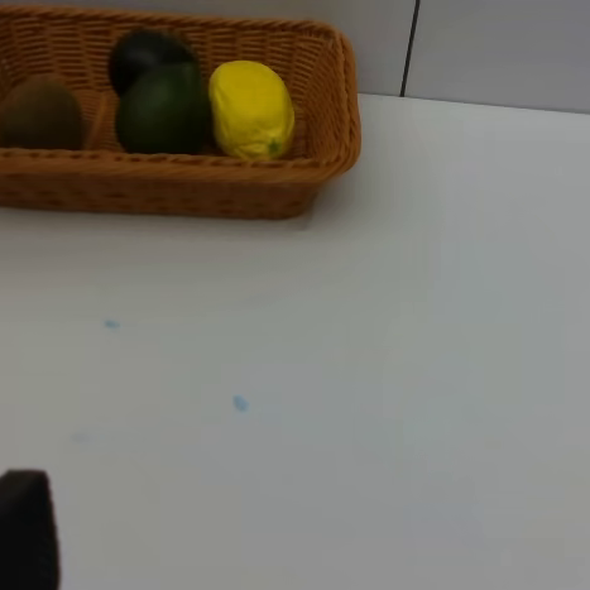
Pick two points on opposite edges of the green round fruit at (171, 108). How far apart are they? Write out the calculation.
Real size ≈ 6.3 cm
Endpoints: (118, 108), (209, 108)
Apparent size = 209 − 118 = 91 px
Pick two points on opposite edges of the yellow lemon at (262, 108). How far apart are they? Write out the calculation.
Real size ≈ 5.8 cm
Endpoints: (214, 115), (292, 105)
Apparent size = √((292 − 214)² + (115 − 105)²) = 79 px
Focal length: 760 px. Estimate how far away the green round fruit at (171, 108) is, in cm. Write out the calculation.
Depth = focal length × real size ÷ apparent size = 760 × 6.3 ÷ 91 = 52.6 cm
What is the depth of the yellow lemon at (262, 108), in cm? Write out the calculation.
Depth = focal length × real size ÷ apparent size = 760 × 5.8 ÷ 79 = 55.8 cm
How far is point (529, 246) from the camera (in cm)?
56.5
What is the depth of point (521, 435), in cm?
45.0
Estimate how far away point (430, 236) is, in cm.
56.7
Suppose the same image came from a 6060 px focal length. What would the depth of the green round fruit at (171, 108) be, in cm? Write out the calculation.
Depth = focal length × real size ÷ apparent size = 6060 × 6.3 ÷ 91 = 419.5 cm
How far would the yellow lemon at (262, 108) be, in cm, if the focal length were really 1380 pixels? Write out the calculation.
Depth = focal length × real size ÷ apparent size = 1380 × 5.8 ÷ 79 = 101.3 cm
